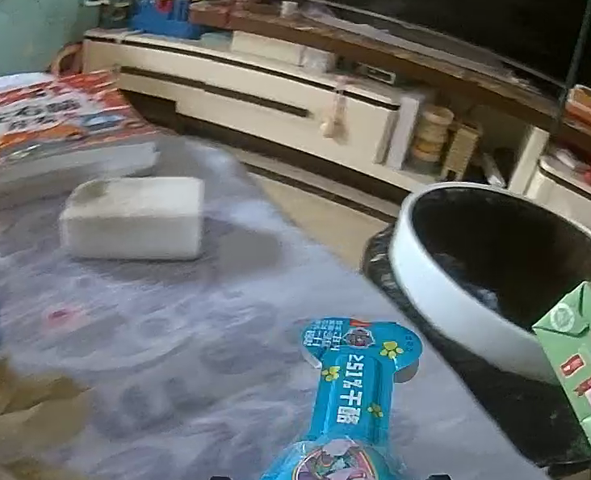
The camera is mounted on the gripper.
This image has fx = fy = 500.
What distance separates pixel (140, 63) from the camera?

Pixel (140, 63) sits about 148.8 cm away.

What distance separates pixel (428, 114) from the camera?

Pixel (428, 114) sits about 126.7 cm away.

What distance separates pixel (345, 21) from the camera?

Pixel (345, 21) sits about 133.4 cm away.

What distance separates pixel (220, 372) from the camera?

Pixel (220, 372) sits about 20.6 cm away.

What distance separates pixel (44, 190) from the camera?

Pixel (44, 190) sits about 30.5 cm away.

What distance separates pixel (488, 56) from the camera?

Pixel (488, 56) sits about 127.9 cm away.

